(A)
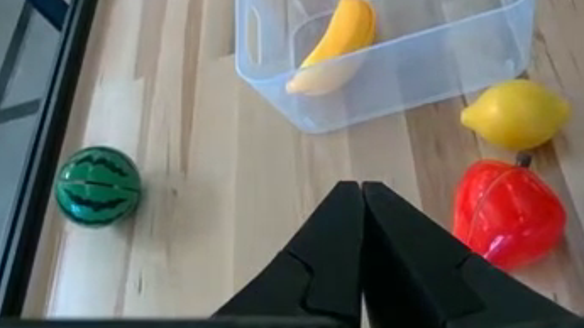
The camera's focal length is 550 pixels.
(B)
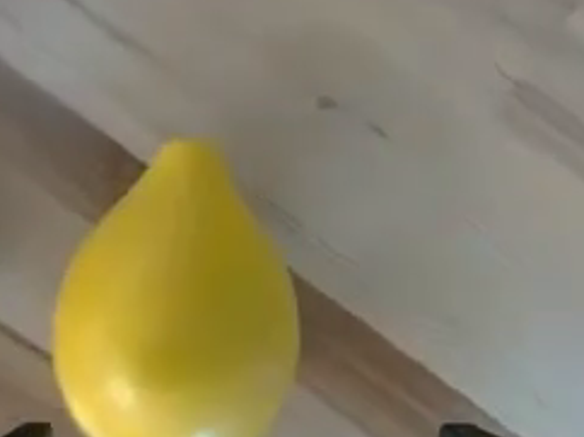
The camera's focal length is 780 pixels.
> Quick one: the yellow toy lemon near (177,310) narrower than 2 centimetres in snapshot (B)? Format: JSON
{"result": false}
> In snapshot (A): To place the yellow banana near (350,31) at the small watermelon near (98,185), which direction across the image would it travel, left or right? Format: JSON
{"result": "left"}
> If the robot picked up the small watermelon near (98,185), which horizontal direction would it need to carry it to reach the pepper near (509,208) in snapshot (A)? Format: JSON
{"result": "right"}
